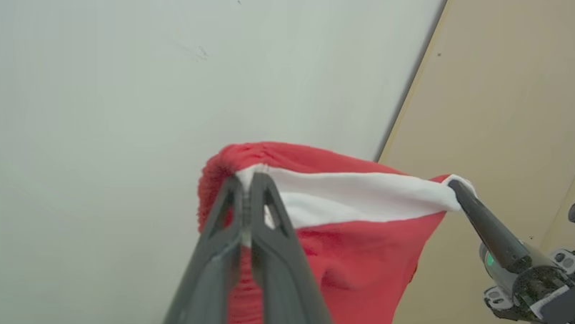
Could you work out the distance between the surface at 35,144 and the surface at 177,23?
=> approx 23.9 cm
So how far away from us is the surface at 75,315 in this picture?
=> 48.8 cm from the camera.
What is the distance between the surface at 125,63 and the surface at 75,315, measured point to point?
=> They're about 38.0 cm apart.
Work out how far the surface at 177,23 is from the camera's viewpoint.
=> Depth: 45.1 cm.
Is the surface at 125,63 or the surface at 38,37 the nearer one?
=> The surface at 38,37 is closer to the camera.
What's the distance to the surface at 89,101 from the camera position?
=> Approximately 41.0 cm.
